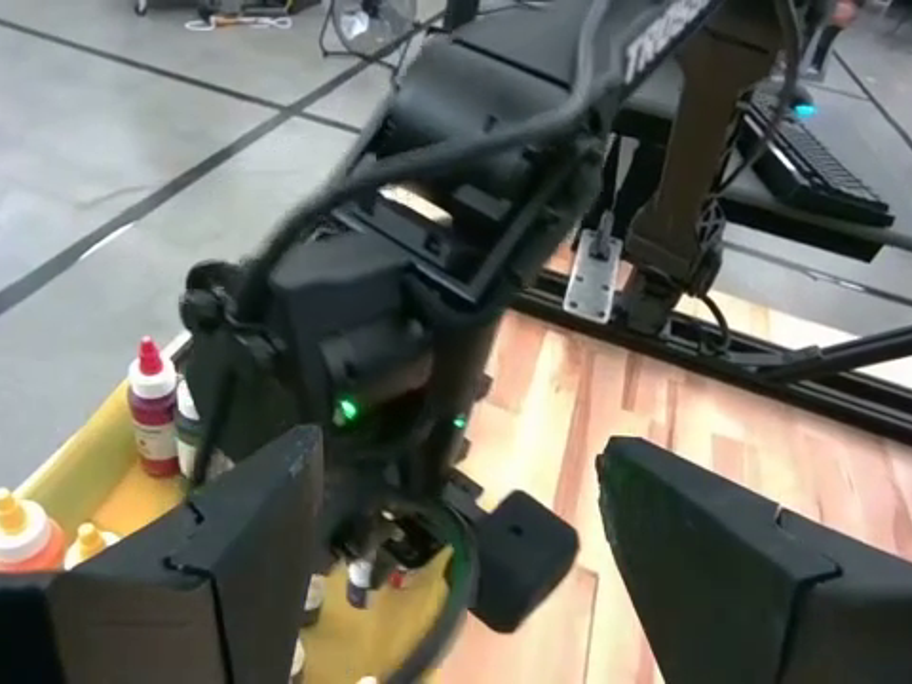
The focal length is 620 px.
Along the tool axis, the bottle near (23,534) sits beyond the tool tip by 0.16 m.
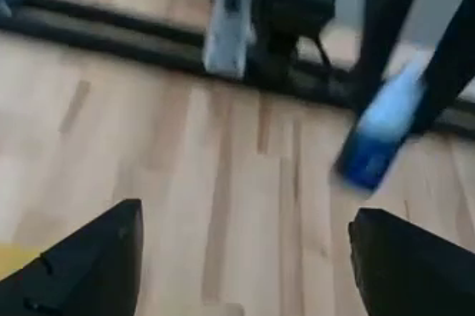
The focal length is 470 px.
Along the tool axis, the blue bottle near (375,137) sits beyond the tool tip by 0.05 m.
